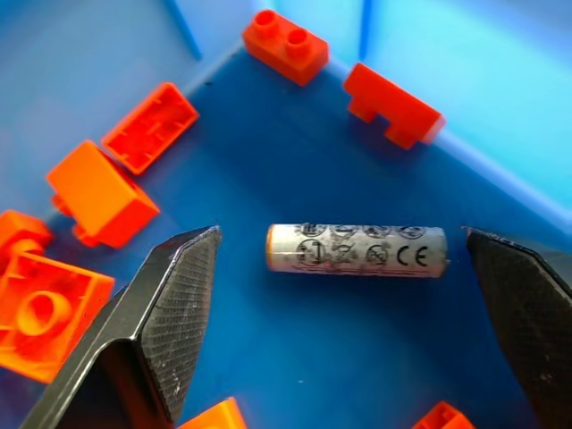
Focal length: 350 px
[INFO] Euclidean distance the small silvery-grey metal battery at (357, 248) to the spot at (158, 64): 0.107 m
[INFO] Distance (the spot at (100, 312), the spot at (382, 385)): 0.081 m
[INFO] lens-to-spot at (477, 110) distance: 0.107 m
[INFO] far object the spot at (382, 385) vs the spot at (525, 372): the spot at (382, 385)
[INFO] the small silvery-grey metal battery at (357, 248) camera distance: 0.105 m
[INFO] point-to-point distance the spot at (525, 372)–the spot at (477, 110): 0.075 m
